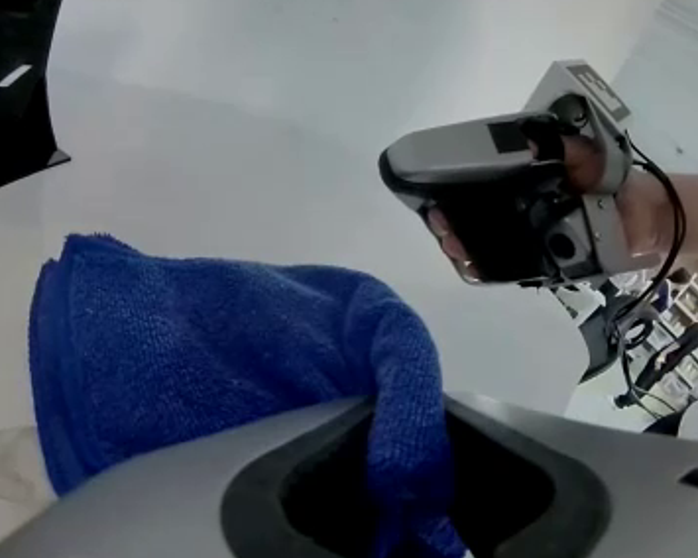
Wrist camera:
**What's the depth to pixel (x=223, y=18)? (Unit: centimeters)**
It's roughly 27.8 centimeters from the lens.

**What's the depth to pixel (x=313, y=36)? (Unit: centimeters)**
It's roughly 34.7 centimeters from the lens.

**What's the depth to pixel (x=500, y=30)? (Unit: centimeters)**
It's roughly 46.6 centimeters from the lens.

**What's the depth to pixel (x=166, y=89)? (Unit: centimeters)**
It's roughly 31.2 centimeters from the lens.

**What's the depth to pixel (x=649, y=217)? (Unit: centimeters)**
It's roughly 14.0 centimeters from the lens.

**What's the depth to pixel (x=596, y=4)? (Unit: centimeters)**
It's roughly 50.7 centimeters from the lens.

